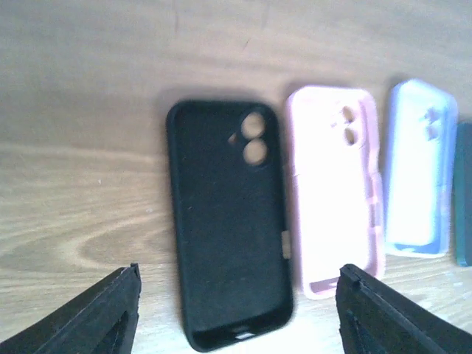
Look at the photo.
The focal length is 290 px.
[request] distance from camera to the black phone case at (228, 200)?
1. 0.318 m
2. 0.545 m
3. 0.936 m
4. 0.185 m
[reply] 4. 0.185 m
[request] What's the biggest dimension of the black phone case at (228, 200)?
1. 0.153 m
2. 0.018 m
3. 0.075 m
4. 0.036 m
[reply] 1. 0.153 m
